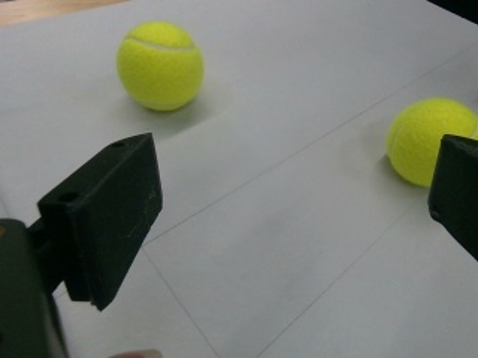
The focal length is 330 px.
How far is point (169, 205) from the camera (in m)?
0.22
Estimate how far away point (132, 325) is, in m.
0.17
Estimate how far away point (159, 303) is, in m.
0.18
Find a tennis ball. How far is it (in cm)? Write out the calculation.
Pixel: (159, 57)
Endpoints: (159, 21), (159, 109)
Size in the image = 109 - 21 = 88 px
Real size: about 6.5 cm
Distance from the camera = focal length * real size / size in the image = 330 * 6.5 / 88 = 24.4 cm
